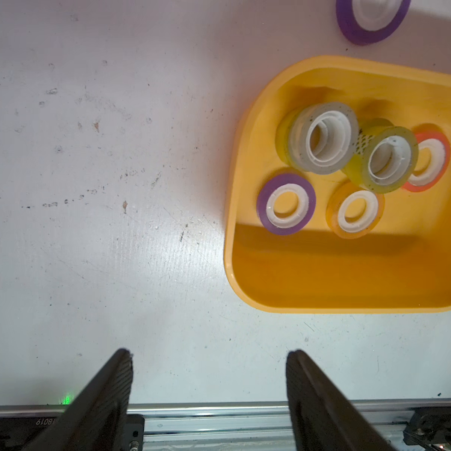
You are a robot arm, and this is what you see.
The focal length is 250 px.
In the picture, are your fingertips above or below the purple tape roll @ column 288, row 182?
Below.
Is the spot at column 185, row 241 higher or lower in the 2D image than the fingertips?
Higher.
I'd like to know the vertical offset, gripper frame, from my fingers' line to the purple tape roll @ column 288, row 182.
Up: 0.8 inches.
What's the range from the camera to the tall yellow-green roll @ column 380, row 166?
8.2 inches.
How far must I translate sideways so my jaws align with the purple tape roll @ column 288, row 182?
Right: 2.7 inches.
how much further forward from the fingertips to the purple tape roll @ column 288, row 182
5.6 inches.
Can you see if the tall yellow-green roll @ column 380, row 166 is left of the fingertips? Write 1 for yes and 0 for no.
0
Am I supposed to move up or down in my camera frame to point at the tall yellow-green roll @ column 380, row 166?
Up.
